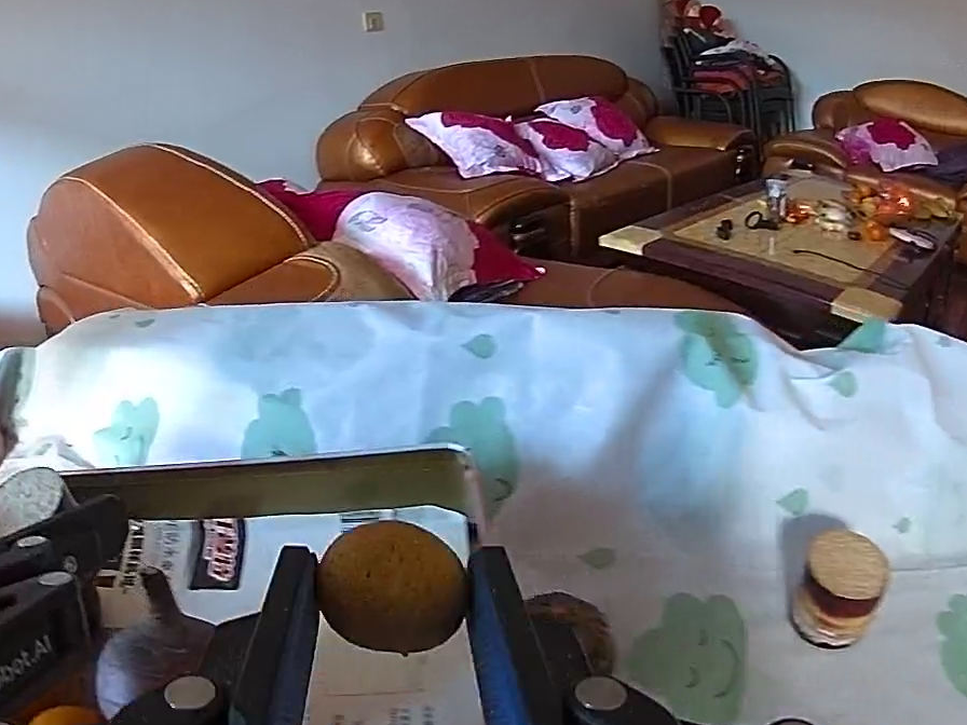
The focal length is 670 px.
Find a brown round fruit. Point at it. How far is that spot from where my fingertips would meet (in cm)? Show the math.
Where the fingertips would meet: pixel (391, 578), depth ≈ 12.9 cm
Brown round fruit: pixel (393, 589), depth ≈ 11.0 cm
Ahead = object depth - fingertip depth = 11.0 - 12.9 = -1.9 cm
Right of the fingertips ≈ 0.0 cm
Down from the fingertips ≈ -0.3 cm
Distance = √(ahead² + right² + down²) = √((-1.9)² + 0.0² + (-0.3)²) = 1.9 cm
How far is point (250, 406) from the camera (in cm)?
32.6
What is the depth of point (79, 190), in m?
1.28
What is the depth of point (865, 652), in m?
0.18
